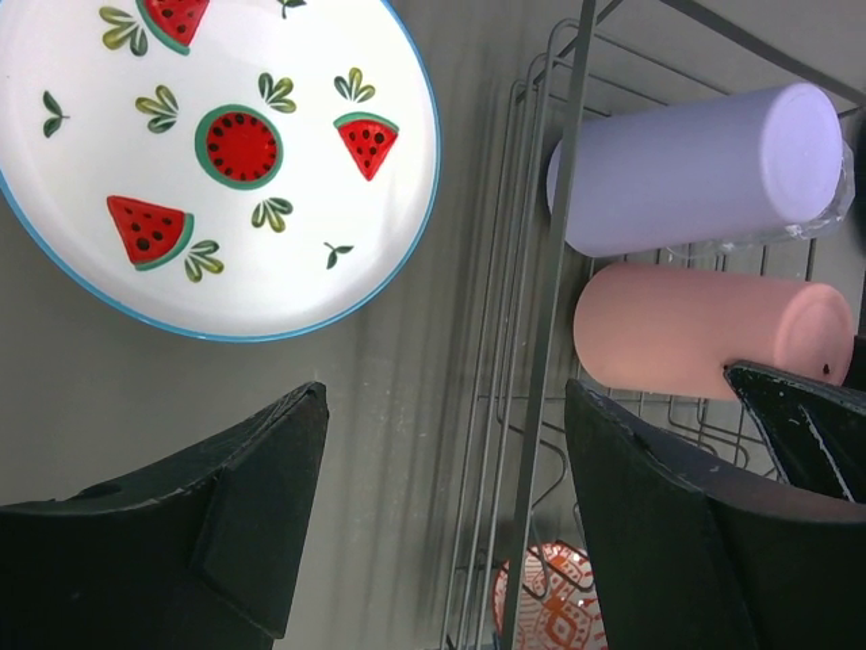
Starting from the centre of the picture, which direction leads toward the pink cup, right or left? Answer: Right.
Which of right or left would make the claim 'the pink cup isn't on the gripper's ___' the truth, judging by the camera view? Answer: Left.
